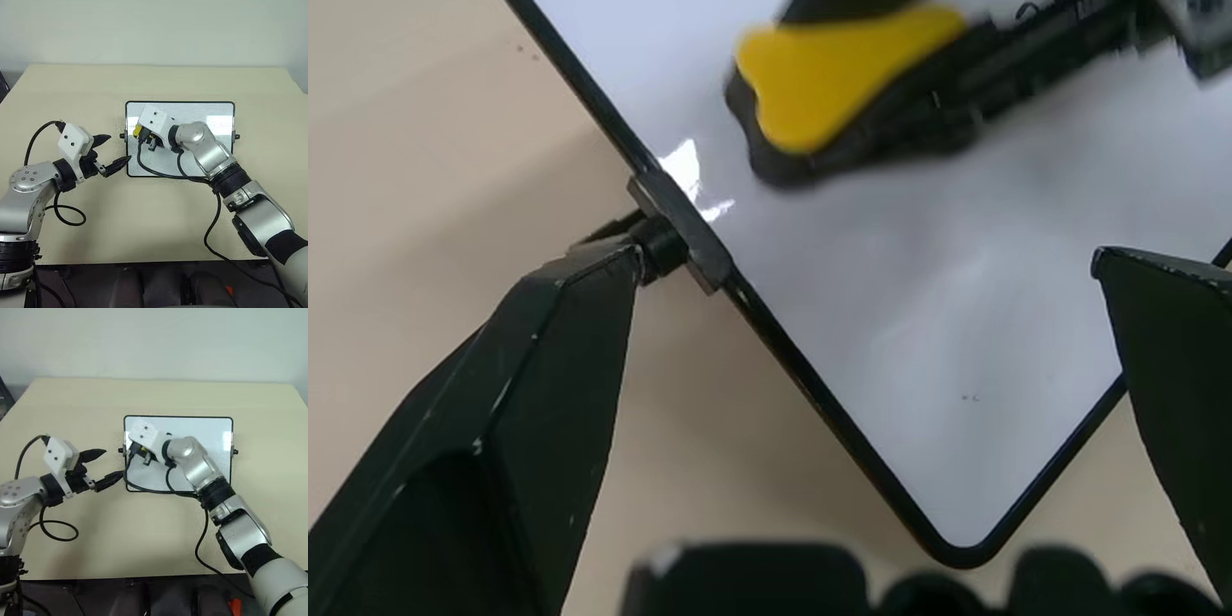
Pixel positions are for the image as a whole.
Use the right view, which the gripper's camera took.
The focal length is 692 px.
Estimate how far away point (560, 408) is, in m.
0.073
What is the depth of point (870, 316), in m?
0.164
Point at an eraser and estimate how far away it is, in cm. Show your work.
Location: (842, 85)
Endpoints: (733, 111), (932, 89)
Apparent span = √((932 − 733)² + (111 − 89)²) = 200 px
Physical span ≈ 4.6 cm
Depth = focal length × physical span ÷ apparent span = 692 × 4.6 ÷ 200 = 15.9 cm
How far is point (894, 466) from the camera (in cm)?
15.7
